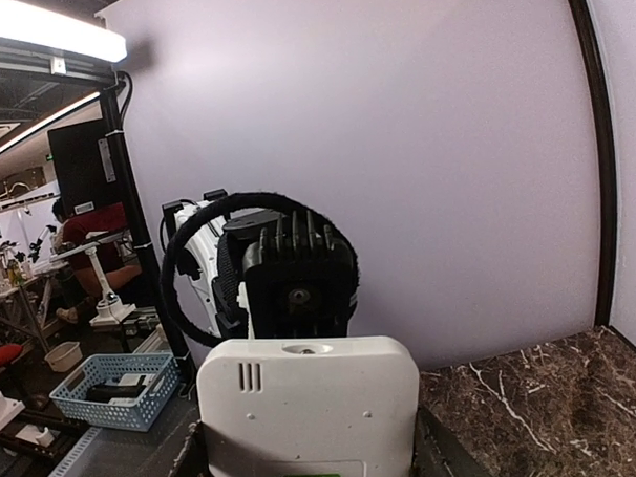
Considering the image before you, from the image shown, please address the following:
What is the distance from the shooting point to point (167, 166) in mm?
685

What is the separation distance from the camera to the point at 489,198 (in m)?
0.647

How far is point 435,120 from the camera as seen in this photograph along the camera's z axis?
24.33 inches

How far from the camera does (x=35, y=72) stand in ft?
1.330

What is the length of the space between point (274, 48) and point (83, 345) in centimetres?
300.7

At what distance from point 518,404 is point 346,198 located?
1.630ft

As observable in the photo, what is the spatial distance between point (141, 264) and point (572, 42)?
1054 mm

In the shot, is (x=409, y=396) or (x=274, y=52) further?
(x=274, y=52)

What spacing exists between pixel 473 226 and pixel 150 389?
759mm

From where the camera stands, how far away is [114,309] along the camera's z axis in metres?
1.228

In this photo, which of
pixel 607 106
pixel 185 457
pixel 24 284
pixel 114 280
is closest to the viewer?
pixel 185 457

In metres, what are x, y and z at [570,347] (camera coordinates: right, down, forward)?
(0.537, 0.230, 0.610)

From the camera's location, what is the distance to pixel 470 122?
612mm

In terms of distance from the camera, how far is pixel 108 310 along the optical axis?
47.84 inches

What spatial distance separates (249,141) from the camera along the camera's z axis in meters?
0.658

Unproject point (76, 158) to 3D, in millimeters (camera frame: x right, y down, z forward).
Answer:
(-590, -196, 727)

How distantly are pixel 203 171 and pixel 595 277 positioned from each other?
903mm

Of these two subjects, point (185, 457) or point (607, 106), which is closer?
point (185, 457)

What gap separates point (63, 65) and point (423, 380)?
895 mm

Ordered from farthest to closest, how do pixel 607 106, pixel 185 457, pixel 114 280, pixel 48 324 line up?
pixel 48 324, pixel 114 280, pixel 607 106, pixel 185 457

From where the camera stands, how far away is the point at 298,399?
82 mm

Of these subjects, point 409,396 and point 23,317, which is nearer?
point 409,396

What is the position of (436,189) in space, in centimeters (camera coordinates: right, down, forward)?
(22.3, -9.3, 65.1)
